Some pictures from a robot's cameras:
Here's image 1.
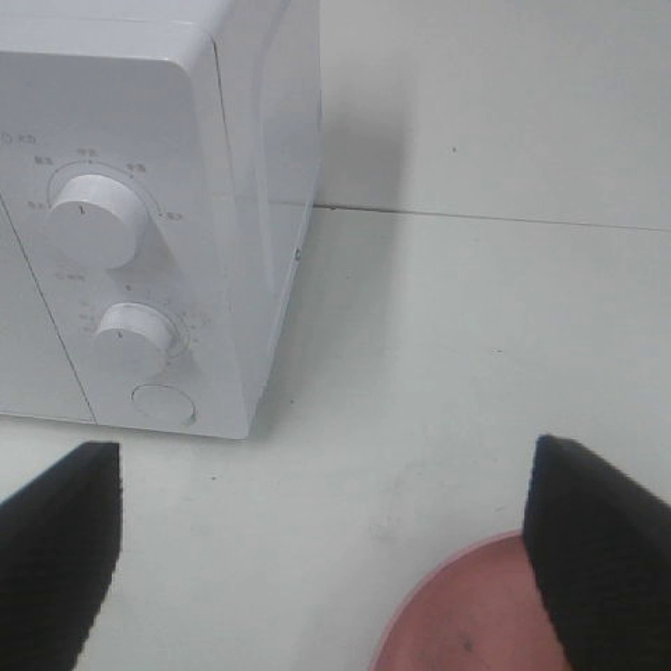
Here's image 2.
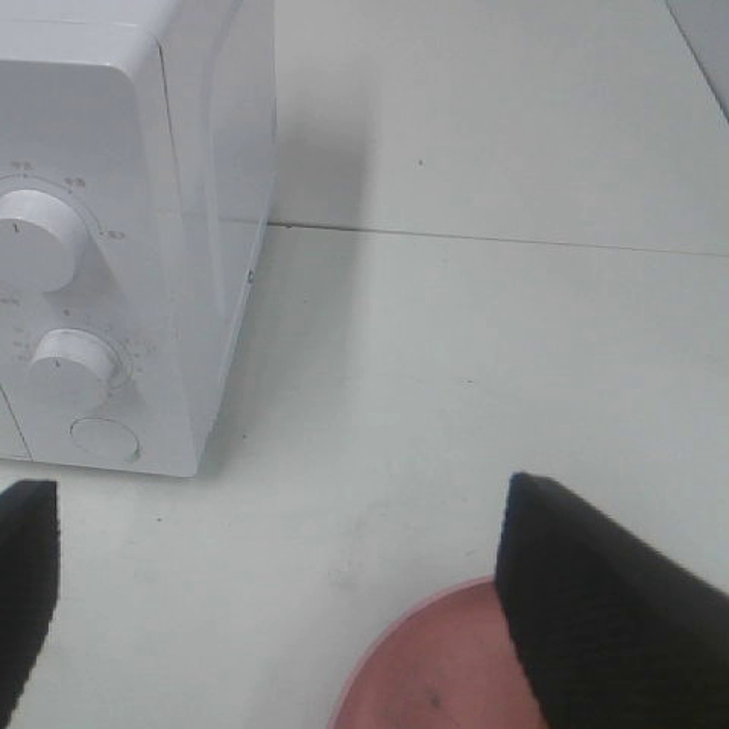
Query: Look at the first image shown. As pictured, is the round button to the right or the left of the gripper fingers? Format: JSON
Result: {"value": "left"}
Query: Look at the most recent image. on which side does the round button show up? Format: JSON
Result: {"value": "left"}
